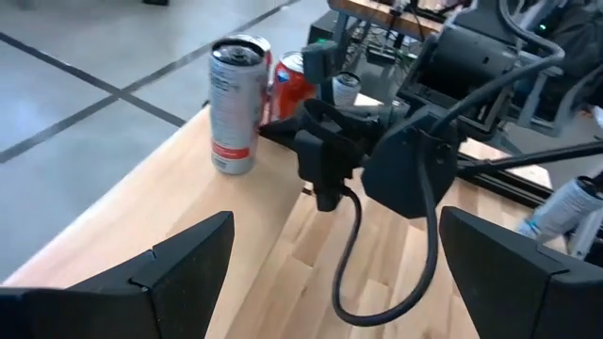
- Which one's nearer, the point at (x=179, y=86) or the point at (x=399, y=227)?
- The point at (x=399, y=227).
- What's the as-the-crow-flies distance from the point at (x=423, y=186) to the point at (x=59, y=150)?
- Around 6.3 ft.
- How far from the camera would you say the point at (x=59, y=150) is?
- Around 5.1 ft.
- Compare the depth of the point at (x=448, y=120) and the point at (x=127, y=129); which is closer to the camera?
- The point at (x=448, y=120).
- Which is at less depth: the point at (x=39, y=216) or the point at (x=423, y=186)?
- The point at (x=423, y=186).
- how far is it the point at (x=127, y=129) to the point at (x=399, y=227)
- Around 5.6 ft.
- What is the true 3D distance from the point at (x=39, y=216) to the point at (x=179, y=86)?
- Around 3.8 ft.
